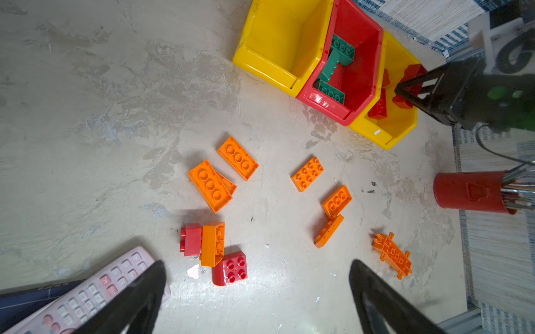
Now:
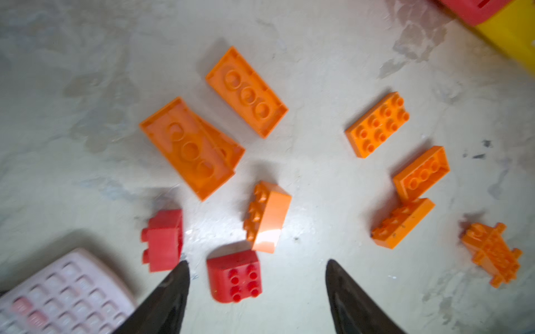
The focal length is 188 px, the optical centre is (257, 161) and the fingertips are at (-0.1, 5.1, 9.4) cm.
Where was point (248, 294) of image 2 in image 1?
[238, 278]
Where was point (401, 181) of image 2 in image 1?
[325, 205]
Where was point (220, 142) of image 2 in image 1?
[224, 181]
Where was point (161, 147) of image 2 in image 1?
[196, 183]
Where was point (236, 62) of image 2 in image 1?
[232, 142]
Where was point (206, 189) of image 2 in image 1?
[217, 206]
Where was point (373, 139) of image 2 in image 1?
[305, 180]
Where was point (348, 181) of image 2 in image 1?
[296, 206]
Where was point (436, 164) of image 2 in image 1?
[344, 195]
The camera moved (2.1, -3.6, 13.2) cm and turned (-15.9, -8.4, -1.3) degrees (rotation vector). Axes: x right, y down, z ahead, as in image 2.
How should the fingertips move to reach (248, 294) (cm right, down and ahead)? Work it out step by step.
In image 1: (238, 278)
Lens distortion: small
Without the rotation = (238, 278) rotated by (15.9, 8.4, 1.3) degrees = (265, 214)
Parallax in y = 214 − 294 = -80 px
Pixels from centre = 214 − 161 = 53 px
Depth = (focal length × move down − pixels from centre × move ahead) ÷ parallax = (188 × (-3.6) − 53 × 13.2) ÷ (-80) = (-676.8 − 699.6) ÷ (-80) = -1376.4 ÷ (-80) = 17.2 cm
Right of the camera ≈ -0.8 cm
Down from the camera ≈ 11.5 cm
Offset = (right, down, depth) − fingertips = (-0.8, 11.5, 17.2) − (-0.1, 5.1, 9.4) = (-0.7, 6.4, 7.8) cm
If I closed now, would that point be between the fingertips? no
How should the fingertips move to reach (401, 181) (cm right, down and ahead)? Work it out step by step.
In image 1: (325, 205)
Lens distortion: small
Without the rotation = (325, 205) rotated by (15.9, 8.4, 1.3) degrees = (355, 155)
Parallax in x = 355 − 401 = -46 px
Pixels from centre = 355 − 257 = 98 px
Depth = (focal length × move right − pixels from centre × move ahead) ÷ parallax = (188 × 2.1 − 98 × 13.2) ÷ (-46) = (394.8 − 1293.6) ÷ (-46) = -898.8 ÷ (-46) = 19.5 cm
Right of the camera ≈ 15.1 cm
Down from the camera ≈ 2.0 cm
Offset = (right, down, depth) − fingertips = (15.1, 2.0, 19.5) − (-0.1, 5.1, 9.4) = (15.2, -3.1, 10.1) cm
If I closed now, would that point be between the fingertips? no
